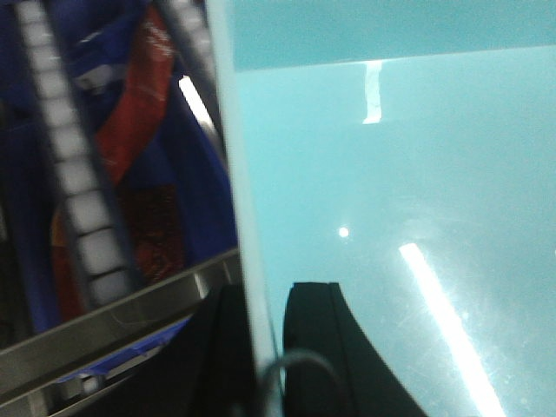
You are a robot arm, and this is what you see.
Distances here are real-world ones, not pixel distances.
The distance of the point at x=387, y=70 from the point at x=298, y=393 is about 18.3 cm.
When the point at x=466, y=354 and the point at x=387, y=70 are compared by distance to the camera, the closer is the point at x=466, y=354.
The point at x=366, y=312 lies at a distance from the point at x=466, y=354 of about 3.9 cm.
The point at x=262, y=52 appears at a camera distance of 20.5 cm.
